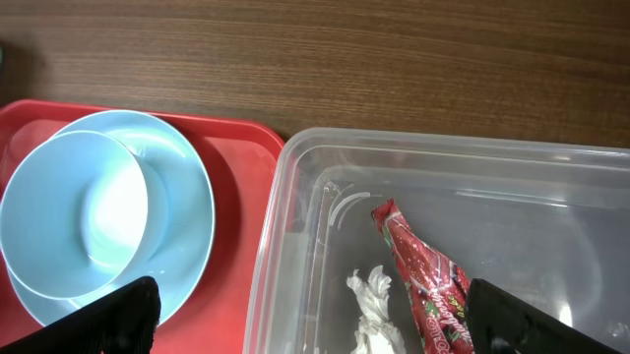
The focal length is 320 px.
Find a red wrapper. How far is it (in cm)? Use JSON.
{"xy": [436, 280], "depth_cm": 21.3}
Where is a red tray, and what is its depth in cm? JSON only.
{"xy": [237, 146], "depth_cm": 26.6}
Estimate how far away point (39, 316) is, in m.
0.244
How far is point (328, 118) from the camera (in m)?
0.263
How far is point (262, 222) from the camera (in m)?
0.254
